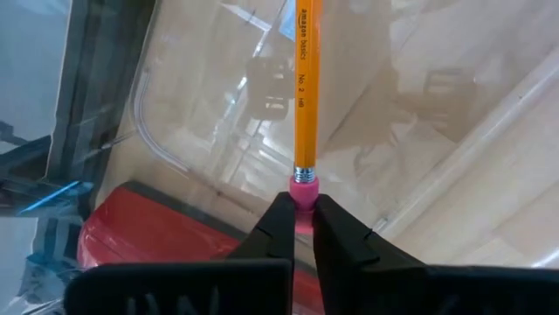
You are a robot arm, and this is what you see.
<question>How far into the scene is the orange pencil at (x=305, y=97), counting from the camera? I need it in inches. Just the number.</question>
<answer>3.3</answer>
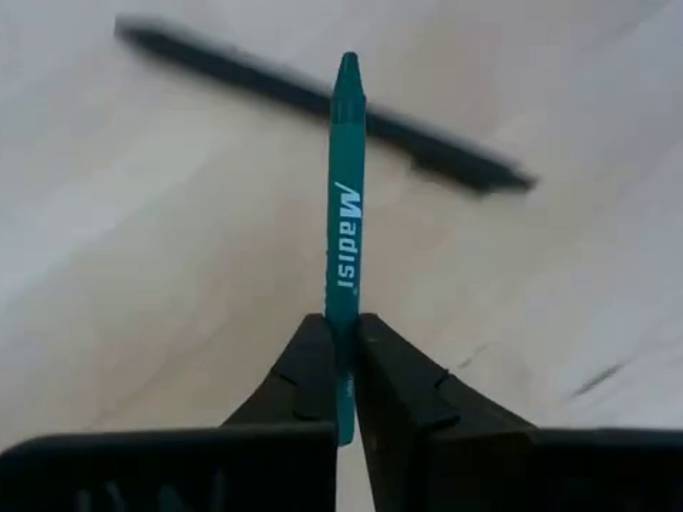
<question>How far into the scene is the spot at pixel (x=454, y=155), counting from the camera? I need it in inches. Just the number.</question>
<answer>6.3</answer>
